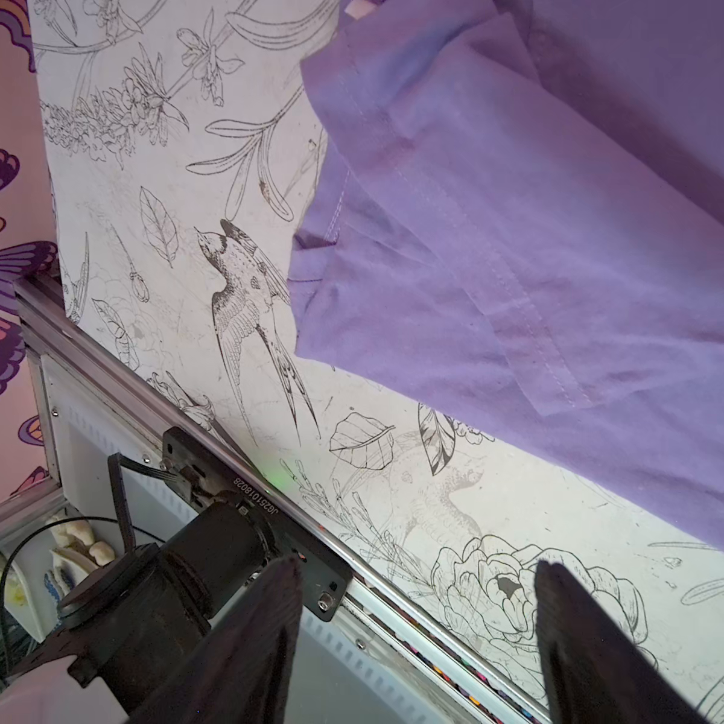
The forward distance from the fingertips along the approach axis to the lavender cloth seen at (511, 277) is five inches.
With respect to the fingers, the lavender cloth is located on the right.
